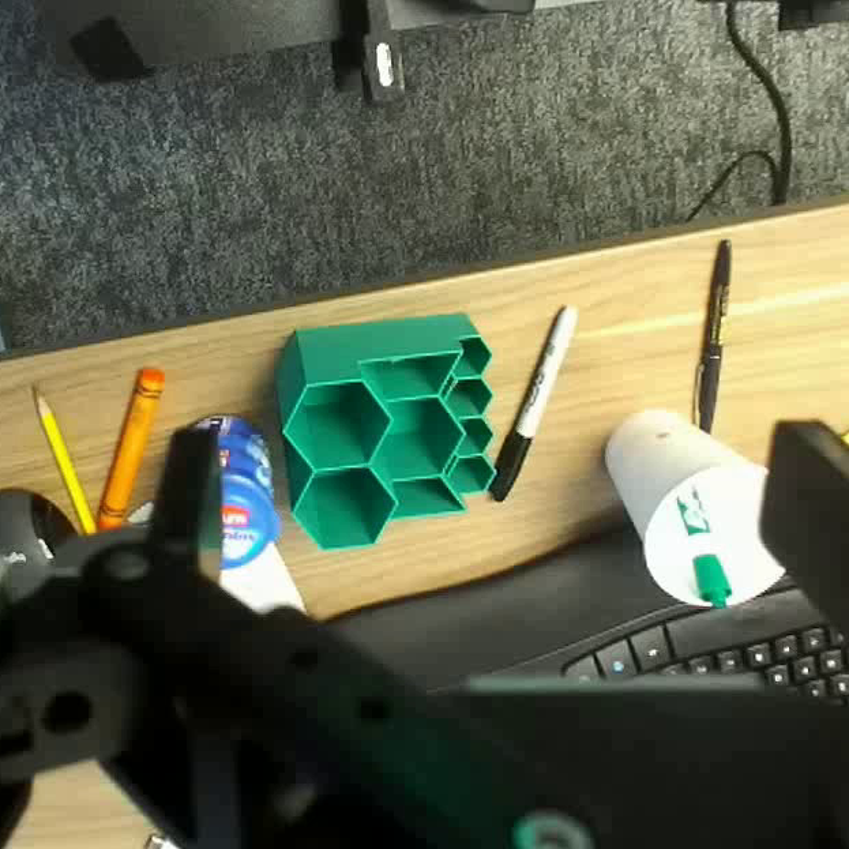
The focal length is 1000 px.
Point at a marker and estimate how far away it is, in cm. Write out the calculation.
Position in the image: (514, 449)
Endpoints: (493, 498), (574, 308)
Apparent size = sqrt((574 - 493)^2 + (498 - 308)^2) = 207 px
Physical size: about 13.6 cm
Depth = focal length * physical size / apparent size = 1000 * 13.6 / 207 = 65.7 cm
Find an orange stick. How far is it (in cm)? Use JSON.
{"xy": [150, 380], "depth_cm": 60.7}
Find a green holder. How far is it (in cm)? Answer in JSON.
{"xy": [380, 387], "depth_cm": 57.0}
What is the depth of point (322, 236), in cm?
137.5
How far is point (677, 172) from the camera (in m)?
1.394
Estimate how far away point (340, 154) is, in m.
1.338
